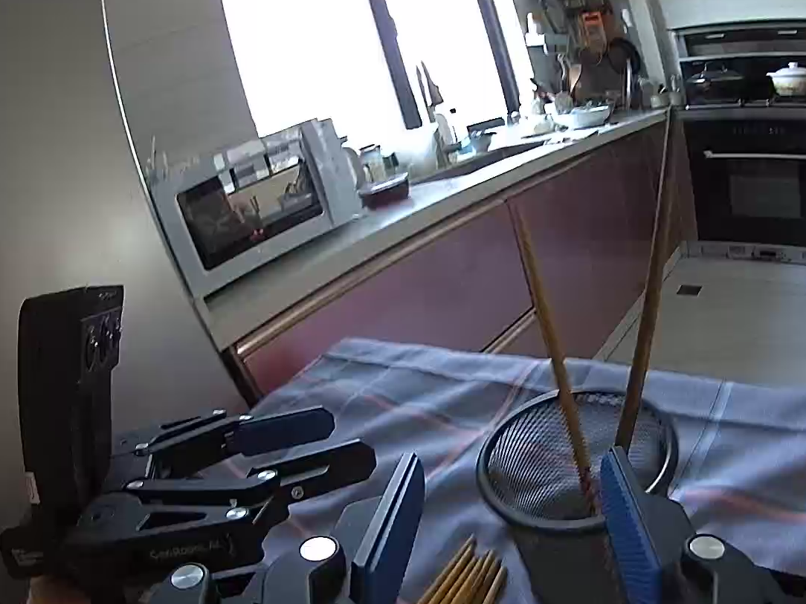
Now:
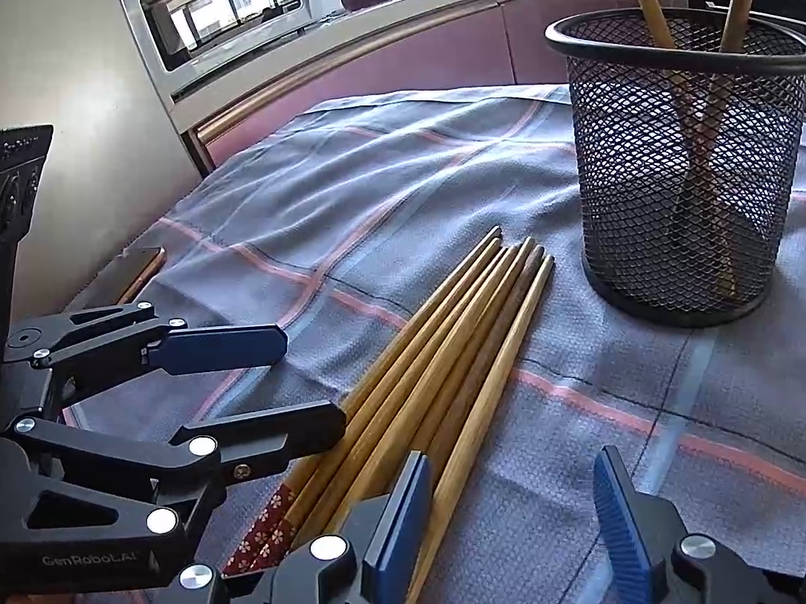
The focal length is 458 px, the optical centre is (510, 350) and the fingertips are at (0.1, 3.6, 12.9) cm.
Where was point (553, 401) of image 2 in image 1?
out of view
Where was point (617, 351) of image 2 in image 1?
out of view
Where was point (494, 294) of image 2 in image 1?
[465, 598]
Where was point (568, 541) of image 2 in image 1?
out of view
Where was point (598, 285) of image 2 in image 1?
[534, 591]
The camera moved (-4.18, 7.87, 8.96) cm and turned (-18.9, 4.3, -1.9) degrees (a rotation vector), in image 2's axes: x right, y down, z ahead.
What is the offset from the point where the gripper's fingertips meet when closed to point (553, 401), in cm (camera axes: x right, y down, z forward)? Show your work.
Match in image 1: out of view, so can't triangulate
Estimated depth ≈ 14.4 cm
Right of the camera = (x − centre x) × depth ÷ focal length = (553 − 510) × 14.4 ÷ 458 = 1.4 cm
Down from the camera = (y − centre y) × depth ÷ focal length = (401 − 350) × 14.4 ÷ 458 = 1.6 cm
Offset = (right, down, depth) − fingertips = (1.4, 1.6, 14.4) − (0.1, 3.6, 12.9) = (1.3, -2.0, 1.5) cm
If I closed now, would that point be between the fingertips? no
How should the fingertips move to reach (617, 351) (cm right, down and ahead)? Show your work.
Match in image 1: out of view, so can't triangulate
Estimated depth ≈ 15.1 cm
Right of the camera = (x − centre x) × depth ÷ focal length = (617 − 510) × 15.1 ÷ 458 = 3.5 cm
Down from the camera = (y − centre y) × depth ÷ focal length = (351 − 350) × 15.1 ÷ 458 = 0.0 cm
Offset = (right, down, depth) − fingertips = (3.5, 0.0, 15.1) − (0.1, 3.6, 12.9) = (3.4, -3.6, 2.2) cm
If I closed now, would that point be between the fingertips? no
